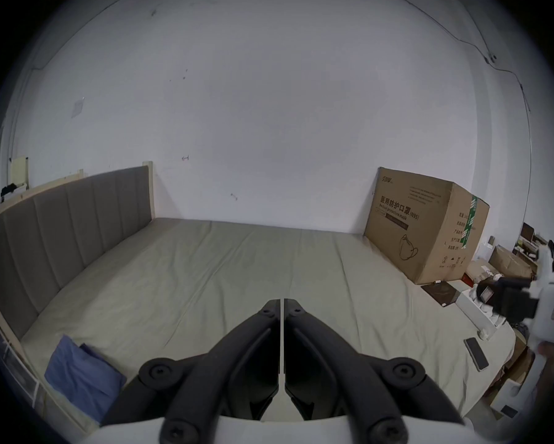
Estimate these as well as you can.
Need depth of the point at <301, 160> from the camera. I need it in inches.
Roughly 40.0 in.
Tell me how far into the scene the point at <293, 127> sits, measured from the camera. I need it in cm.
The camera is 94.4 cm from the point at <293, 127>.
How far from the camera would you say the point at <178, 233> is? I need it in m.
0.860 m, roughly.
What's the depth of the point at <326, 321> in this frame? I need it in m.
About 0.441 m from the camera.
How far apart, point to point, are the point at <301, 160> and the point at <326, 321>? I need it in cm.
They're about 87.4 cm apart.
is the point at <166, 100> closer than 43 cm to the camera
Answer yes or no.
no
